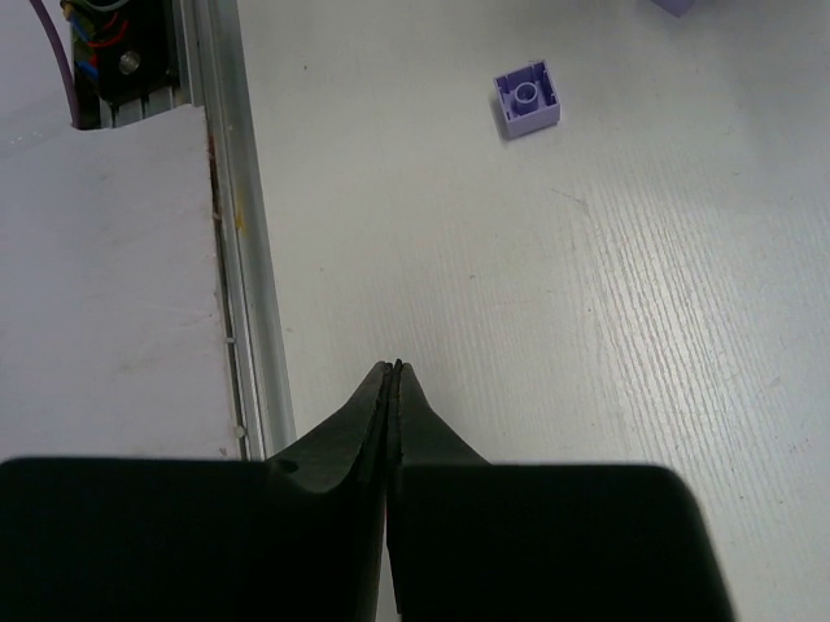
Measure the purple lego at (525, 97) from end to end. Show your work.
Physical size ~ 3.6 cm
Opposite edges: (516, 71), (536, 128)
Size in pixels = sqrt((536 - 516)**2 + (128 - 71)**2) = 60 px
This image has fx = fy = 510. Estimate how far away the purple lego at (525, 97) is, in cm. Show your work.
Distance from the camera = focal length * physical size / size in pixels = 510 * 3.6 / 60 = 30.6 cm
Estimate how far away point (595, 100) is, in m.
0.31
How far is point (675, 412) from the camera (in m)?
0.27
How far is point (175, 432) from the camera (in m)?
0.35
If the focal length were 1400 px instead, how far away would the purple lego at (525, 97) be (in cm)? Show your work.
Distance from the camera = focal length * physical size / size in pixels = 1400 * 3.6 / 60 = 84.0 cm
